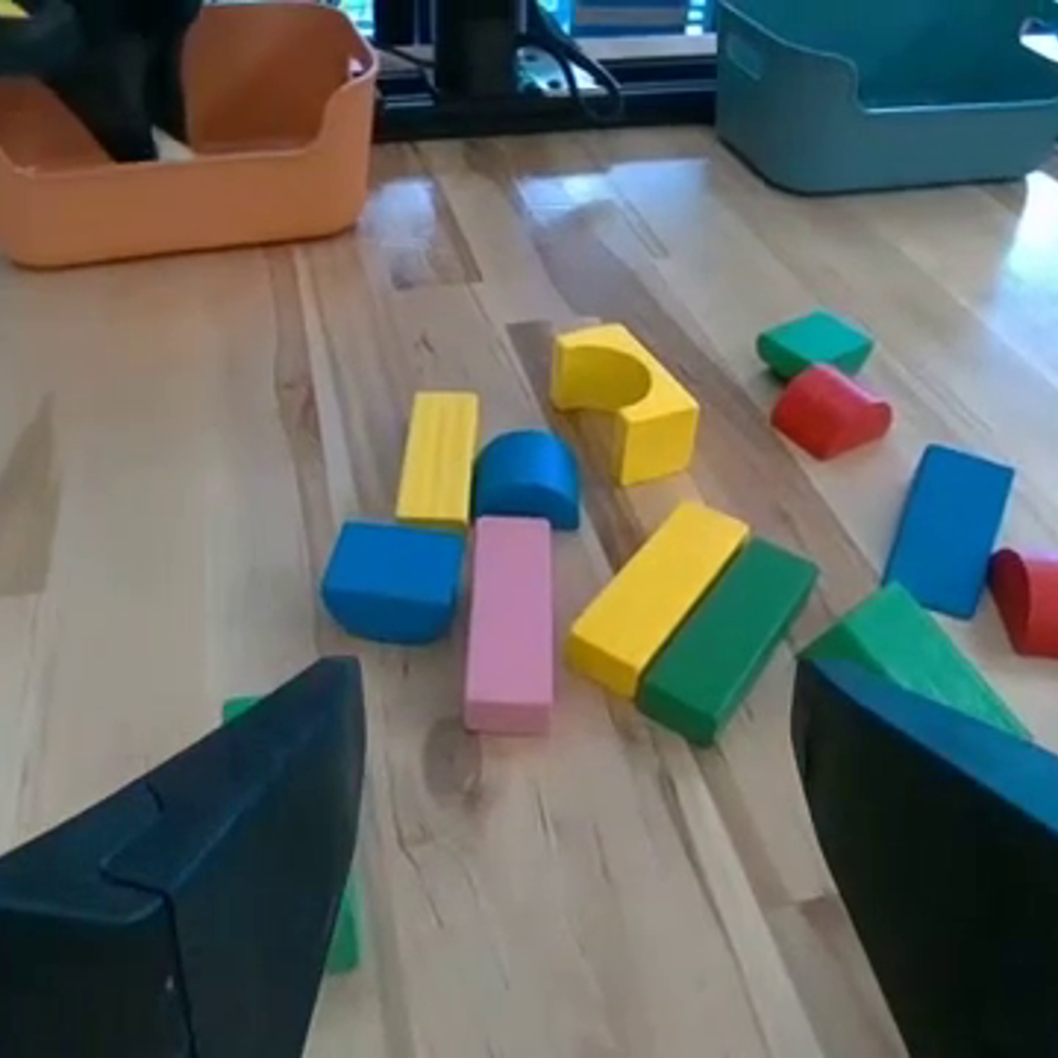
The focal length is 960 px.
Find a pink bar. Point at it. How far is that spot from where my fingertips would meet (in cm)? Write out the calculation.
Where the fingertips would meet: at (591, 693), depth ≈ 10.9 cm
Pink bar: at (512, 583), depth ≈ 29.3 cm
Ahead = object depth − fingertip depth = 29.3 − 10.9 = 18.4 cm
Right of the fingertips ≈ -0.6 cm
Down from the fingertips ≈ -0.2 cm
Distance = √(ahead² + right² + down²) = √(18.4² + (-0.6)² + (-0.2)²) = 18.4 cm
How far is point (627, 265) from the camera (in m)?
0.476
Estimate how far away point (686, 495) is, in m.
0.349
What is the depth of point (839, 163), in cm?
52.3
